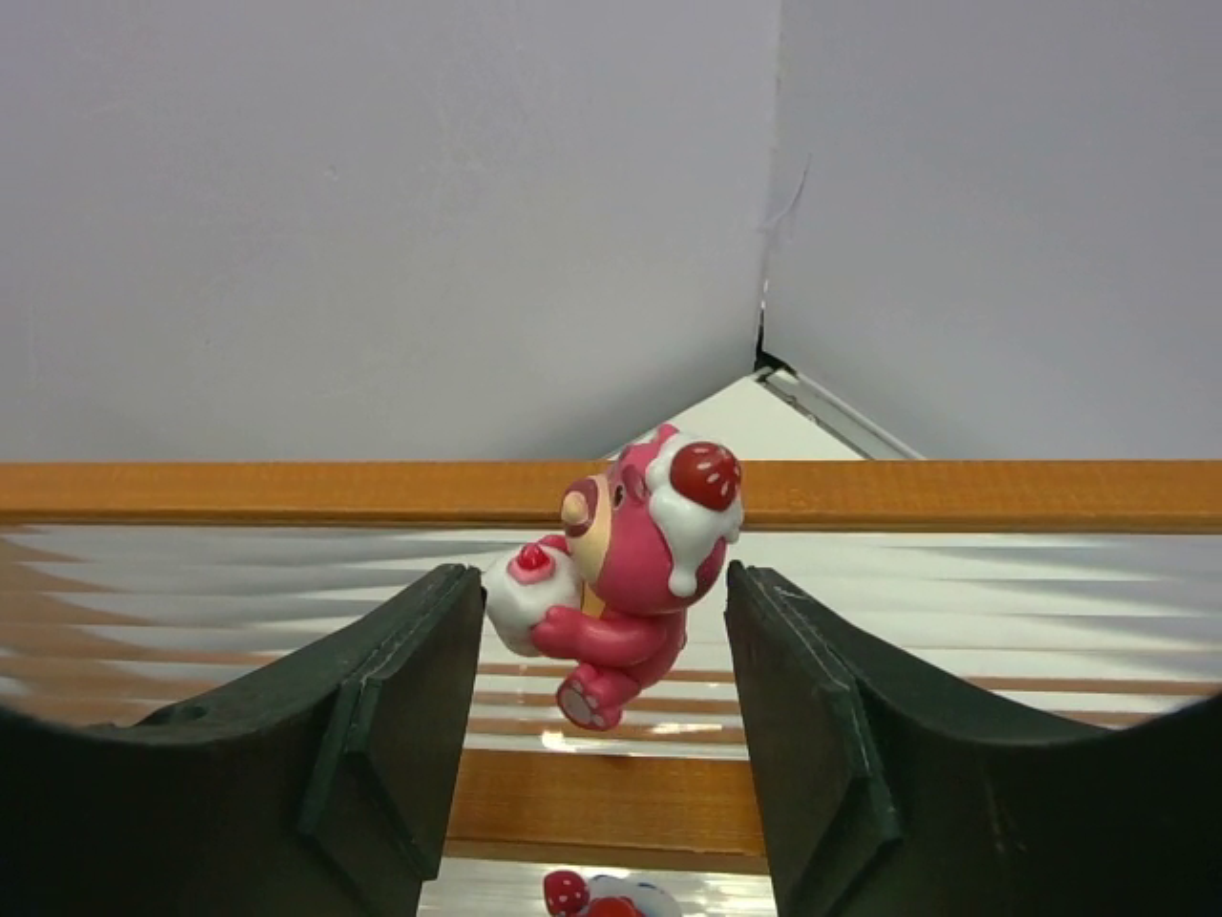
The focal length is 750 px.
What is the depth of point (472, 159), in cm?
43.2
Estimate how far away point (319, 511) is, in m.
0.212
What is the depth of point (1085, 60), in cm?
37.5
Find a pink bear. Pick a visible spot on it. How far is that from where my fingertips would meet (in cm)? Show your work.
Where the fingertips would meet: at (592, 551), depth ~ 14.9 cm
Pink bear: at (652, 524), depth ~ 13.8 cm
Forward = object depth - fingertip depth = 13.8 - 14.9 = -1.1 cm
Right of the fingertips ~ 1.1 cm
Down from the fingertips ~ -0.6 cm
Straight-line distance = sqrt(forward**2 + right**2 + down**2) = sqrt((-1.1)**2 + 1.1**2 + (-0.6)**2) = 1.7 cm
